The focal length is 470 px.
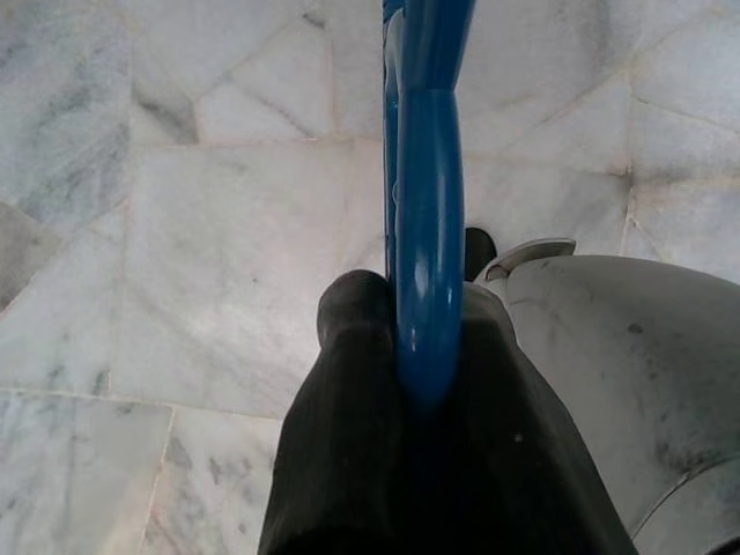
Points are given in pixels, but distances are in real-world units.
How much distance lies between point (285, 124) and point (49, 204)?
37.7cm

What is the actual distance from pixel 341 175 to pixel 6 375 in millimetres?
606

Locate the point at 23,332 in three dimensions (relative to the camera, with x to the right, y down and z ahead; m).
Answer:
(-0.537, 0.085, 0.717)

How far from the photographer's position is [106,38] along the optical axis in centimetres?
66.2

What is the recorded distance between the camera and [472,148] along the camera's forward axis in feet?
2.02

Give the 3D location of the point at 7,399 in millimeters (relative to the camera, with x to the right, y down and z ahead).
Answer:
(-570, 190, 729)

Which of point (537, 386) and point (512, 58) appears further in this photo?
point (512, 58)

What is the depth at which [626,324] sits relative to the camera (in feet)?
0.49

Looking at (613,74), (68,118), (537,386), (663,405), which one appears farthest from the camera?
(68,118)

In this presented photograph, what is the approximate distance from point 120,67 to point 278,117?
0.791ft

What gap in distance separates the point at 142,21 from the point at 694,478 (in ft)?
2.58

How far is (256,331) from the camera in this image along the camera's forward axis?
0.68 m

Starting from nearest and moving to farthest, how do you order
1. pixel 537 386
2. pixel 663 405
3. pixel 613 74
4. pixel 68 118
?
1. pixel 537 386
2. pixel 663 405
3. pixel 613 74
4. pixel 68 118

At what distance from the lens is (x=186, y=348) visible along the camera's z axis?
2.264 feet

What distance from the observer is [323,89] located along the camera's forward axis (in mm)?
636

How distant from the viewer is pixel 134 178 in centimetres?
67.7

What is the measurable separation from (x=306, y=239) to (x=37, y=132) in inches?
16.99

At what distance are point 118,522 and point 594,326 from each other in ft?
2.69

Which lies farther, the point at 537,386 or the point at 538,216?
the point at 538,216

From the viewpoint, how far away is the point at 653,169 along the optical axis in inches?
23.60

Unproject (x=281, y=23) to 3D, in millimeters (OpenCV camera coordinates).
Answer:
(-125, -343, 633)

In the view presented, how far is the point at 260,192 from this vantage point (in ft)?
2.17

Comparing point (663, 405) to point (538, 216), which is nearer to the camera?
point (663, 405)
